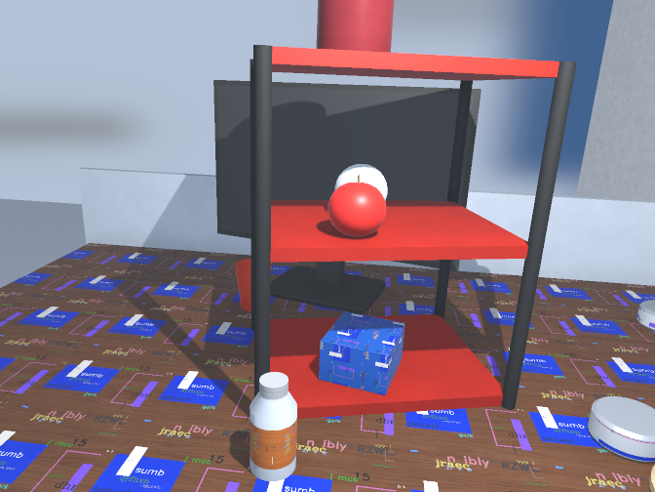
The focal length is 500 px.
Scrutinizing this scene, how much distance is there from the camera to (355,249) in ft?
1.845

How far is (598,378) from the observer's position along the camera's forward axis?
741mm

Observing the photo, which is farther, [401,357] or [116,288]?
[116,288]

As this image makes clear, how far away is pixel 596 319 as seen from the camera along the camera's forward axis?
3.082 ft

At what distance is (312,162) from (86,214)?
0.645 m

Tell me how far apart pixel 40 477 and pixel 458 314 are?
0.698m

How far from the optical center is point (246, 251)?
1218mm

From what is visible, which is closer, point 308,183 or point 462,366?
point 462,366

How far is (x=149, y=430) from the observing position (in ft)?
1.923

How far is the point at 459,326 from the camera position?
88.7 cm

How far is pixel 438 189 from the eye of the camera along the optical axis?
0.885 m

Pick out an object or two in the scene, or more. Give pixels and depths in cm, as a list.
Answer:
- mug (355, 24): 54.4 cm
- bottle (273, 429): 49.9 cm

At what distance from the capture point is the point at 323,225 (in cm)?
65.1

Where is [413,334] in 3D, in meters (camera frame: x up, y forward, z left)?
(-0.145, 0.815, -0.142)

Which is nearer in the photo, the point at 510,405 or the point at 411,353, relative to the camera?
the point at 510,405

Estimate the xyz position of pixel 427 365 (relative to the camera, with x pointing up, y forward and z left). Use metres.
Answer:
(-0.174, 0.723, -0.145)

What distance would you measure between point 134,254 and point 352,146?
609 mm

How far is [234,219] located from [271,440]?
62.6 centimetres
